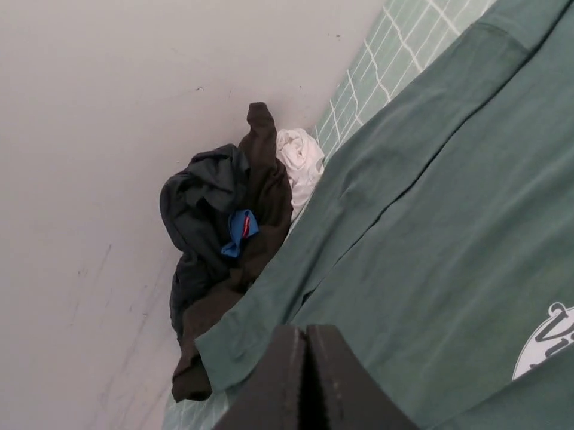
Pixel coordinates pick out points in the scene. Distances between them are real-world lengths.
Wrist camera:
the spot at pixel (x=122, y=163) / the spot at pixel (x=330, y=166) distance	375 mm
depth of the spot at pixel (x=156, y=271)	1008 mm
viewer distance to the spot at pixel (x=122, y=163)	861 mm
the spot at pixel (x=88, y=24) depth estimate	729 mm
